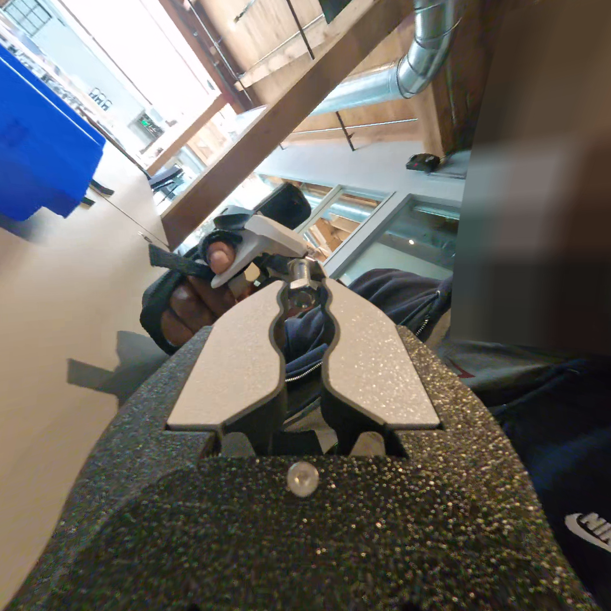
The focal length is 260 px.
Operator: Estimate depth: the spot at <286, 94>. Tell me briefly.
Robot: Approximately 5.3 ft.
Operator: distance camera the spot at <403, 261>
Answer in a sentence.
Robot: The spot at <403, 261> sits about 7.4 ft away.
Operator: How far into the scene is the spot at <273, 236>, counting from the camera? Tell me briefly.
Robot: Approximately 0.5 ft.
